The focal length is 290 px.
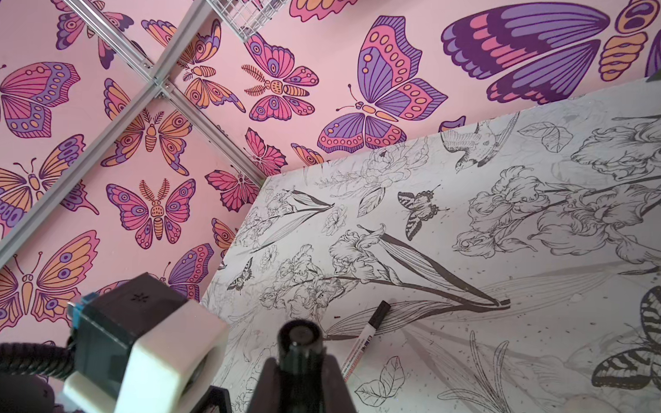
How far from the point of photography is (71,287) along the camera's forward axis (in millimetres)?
578

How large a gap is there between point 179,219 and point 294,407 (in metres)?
0.783

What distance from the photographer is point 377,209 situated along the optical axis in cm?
51.3

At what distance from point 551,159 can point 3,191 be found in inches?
36.20

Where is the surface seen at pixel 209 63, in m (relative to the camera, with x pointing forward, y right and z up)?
(0.634, -0.274, 0.299)

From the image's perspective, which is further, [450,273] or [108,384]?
[450,273]

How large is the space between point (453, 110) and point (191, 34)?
0.491 metres

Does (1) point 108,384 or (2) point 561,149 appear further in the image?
(2) point 561,149

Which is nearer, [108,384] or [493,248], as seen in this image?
[108,384]

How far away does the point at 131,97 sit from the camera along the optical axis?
684 mm

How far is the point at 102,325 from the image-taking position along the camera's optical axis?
8.9cm

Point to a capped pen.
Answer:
(365,341)

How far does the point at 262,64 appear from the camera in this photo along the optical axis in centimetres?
58.2

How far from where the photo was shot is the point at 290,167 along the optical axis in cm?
83.6

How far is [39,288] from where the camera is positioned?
541 mm

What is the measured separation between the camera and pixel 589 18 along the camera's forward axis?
36.3 centimetres

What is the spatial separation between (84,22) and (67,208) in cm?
40.4

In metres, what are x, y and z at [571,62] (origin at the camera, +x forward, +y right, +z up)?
(0.401, 0.295, 0.166)
